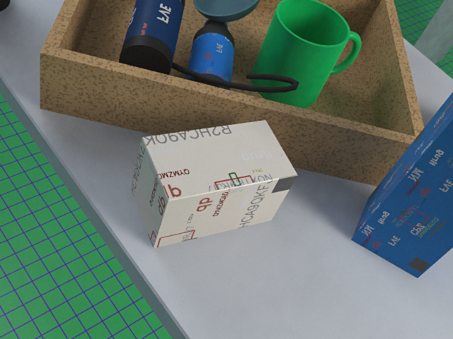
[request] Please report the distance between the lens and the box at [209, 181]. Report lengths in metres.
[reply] 0.454 m
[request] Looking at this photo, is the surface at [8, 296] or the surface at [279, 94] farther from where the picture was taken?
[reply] the surface at [8, 296]
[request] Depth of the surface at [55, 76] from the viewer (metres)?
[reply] 0.520 m
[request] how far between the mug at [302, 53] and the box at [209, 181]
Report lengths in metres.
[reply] 0.216 m
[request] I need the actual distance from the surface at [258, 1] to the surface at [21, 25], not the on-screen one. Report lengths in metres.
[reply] 0.278 m
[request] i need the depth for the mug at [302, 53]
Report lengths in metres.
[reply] 0.589 m
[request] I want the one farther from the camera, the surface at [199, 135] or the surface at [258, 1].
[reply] the surface at [258, 1]
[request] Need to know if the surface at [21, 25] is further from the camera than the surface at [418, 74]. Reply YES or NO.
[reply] NO
